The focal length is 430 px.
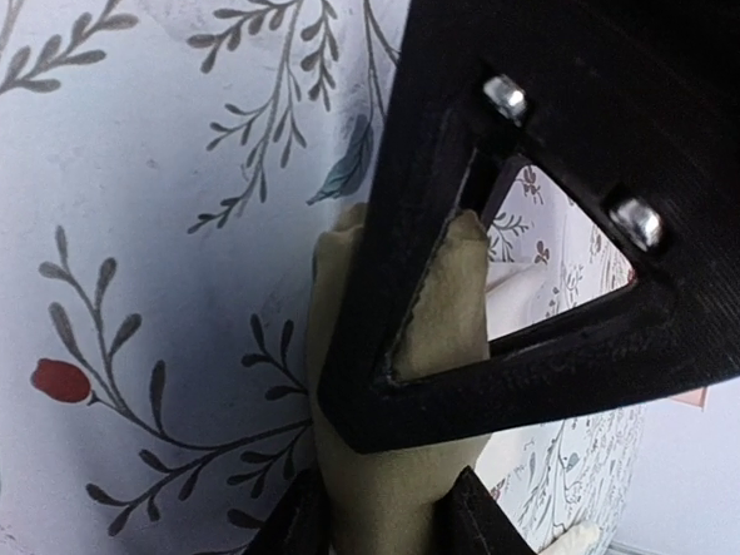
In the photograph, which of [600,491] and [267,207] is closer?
[267,207]

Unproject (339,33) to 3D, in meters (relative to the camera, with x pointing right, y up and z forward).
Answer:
(-0.007, 0.058, 0.090)

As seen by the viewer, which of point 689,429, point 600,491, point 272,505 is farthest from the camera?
point 689,429

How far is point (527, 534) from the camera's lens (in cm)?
21.4

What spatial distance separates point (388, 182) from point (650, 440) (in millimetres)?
674

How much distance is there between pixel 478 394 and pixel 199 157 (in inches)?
2.46

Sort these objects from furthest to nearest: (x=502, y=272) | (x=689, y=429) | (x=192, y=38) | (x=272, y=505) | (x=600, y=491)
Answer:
1. (x=689, y=429)
2. (x=600, y=491)
3. (x=502, y=272)
4. (x=272, y=505)
5. (x=192, y=38)

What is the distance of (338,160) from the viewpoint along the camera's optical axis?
94 millimetres

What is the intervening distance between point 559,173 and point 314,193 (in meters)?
0.055

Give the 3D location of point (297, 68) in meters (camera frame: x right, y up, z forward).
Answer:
(-0.016, 0.045, 0.083)

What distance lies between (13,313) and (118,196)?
0.026 m

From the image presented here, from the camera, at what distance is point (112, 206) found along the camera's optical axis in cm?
6.2

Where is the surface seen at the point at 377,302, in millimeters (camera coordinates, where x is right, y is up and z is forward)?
(1, -4, 69)

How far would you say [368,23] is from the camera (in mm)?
96

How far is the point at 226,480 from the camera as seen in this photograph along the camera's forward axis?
0.080 metres

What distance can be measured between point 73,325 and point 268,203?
0.144 ft

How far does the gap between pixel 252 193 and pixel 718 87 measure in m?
0.077

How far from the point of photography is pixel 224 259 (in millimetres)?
78

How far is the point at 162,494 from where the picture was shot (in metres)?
0.070

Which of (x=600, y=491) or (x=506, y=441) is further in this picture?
(x=600, y=491)

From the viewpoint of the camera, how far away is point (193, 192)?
72 mm

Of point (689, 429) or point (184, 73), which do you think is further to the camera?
point (689, 429)

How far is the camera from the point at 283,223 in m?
0.086
